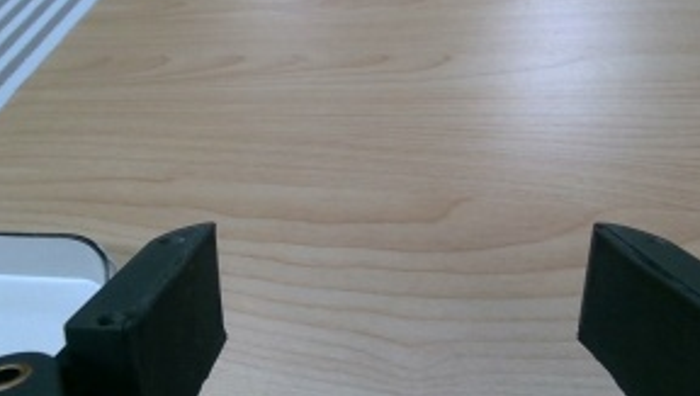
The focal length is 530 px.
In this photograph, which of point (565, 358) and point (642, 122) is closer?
point (565, 358)

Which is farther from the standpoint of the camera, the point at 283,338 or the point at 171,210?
the point at 171,210

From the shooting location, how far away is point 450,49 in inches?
11.13

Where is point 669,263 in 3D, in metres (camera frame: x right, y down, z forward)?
(0.047, 0.010, 0.076)

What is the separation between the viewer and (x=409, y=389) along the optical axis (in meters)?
0.17

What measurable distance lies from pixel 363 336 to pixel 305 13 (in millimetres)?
222

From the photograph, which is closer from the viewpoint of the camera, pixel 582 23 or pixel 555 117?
pixel 555 117

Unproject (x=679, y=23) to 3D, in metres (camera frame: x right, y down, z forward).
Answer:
(0.167, -0.089, 0.268)

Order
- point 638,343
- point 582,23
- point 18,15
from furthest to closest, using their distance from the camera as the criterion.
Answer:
point 18,15 > point 582,23 > point 638,343

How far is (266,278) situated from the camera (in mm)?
206

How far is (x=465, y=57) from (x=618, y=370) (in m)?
0.22

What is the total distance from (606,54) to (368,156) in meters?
0.13

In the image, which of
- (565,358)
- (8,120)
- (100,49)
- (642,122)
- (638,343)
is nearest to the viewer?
(638,343)

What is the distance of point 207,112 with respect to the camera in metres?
0.28

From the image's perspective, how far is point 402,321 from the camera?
7.26 inches

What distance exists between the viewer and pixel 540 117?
9.41 inches

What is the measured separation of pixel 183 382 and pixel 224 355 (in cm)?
11.4

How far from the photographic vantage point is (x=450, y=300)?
0.19m

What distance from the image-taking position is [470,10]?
304 millimetres

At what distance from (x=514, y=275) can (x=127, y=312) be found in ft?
0.49

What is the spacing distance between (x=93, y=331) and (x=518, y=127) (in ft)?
0.69

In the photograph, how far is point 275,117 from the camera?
0.27m

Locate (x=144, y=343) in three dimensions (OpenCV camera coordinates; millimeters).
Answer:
(-26, 19, 67)
